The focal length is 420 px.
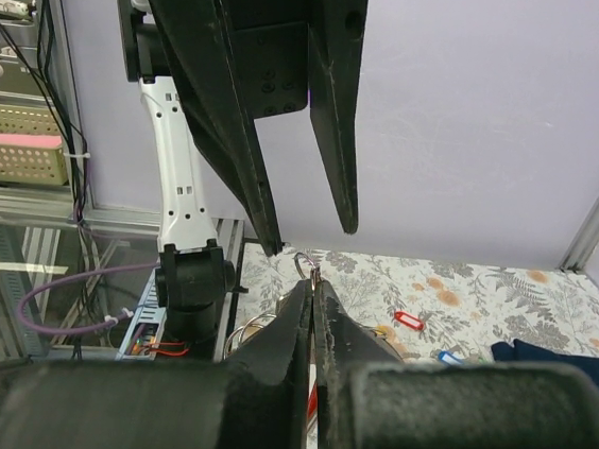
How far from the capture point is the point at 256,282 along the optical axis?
681 mm

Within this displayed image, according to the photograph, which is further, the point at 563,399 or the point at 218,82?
the point at 218,82

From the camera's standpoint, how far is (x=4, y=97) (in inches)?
45.16

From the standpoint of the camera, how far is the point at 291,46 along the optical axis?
7.23 inches

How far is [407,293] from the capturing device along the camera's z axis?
705 millimetres

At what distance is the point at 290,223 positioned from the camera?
2.760ft

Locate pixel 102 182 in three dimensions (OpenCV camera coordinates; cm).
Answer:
(-36.2, -7.8, 77.9)

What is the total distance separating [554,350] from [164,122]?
655 mm

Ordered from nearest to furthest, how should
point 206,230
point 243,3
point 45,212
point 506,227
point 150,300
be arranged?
point 243,3 → point 206,230 → point 150,300 → point 45,212 → point 506,227

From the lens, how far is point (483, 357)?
599mm

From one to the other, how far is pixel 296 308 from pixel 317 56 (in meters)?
0.10

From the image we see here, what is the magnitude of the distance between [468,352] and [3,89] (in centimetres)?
129.7

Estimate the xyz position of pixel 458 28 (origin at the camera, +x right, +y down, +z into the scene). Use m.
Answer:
(0.253, -0.314, 0.657)

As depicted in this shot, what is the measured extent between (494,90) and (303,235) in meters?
0.44

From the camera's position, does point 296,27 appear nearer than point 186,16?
No

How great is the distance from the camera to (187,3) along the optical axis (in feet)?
0.45

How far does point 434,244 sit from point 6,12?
82.4 centimetres

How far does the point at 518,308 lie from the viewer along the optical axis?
2.332 feet

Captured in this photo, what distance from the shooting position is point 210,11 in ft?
0.46

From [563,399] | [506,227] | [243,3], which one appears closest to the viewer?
[563,399]

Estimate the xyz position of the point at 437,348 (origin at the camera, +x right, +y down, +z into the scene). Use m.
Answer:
(0.204, 0.184, 0.602)

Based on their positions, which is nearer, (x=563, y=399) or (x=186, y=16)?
(x=563, y=399)

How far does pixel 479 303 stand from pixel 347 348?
70.3 cm
